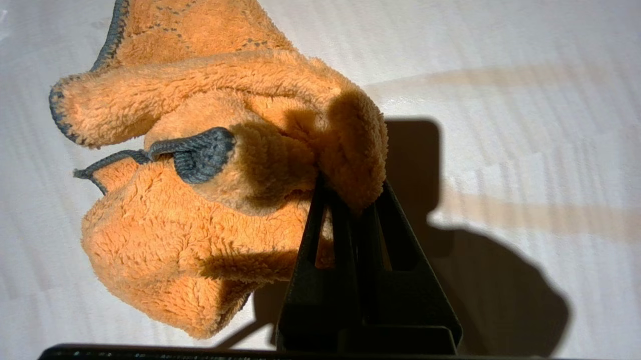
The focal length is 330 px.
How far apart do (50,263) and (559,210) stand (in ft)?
0.897

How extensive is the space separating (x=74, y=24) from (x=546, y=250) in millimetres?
275

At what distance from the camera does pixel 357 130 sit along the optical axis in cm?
10.1

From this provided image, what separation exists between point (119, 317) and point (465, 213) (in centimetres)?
19.6

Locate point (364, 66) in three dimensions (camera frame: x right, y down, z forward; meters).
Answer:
(0.022, -0.059, 0.166)

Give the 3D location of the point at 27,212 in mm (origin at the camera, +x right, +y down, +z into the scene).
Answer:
(-163, 16, 179)

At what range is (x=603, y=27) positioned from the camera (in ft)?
0.519

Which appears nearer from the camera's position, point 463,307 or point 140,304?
point 140,304

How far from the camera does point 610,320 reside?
0.541 feet

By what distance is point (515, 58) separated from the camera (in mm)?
161

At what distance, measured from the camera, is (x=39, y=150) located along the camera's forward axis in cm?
17.8

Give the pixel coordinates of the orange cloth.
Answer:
(210,190)

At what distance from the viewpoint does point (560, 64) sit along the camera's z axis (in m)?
0.160

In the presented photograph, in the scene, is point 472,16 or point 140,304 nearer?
point 140,304

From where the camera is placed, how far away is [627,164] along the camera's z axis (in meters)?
0.161

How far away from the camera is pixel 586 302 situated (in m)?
0.165

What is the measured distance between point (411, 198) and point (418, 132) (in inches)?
1.34
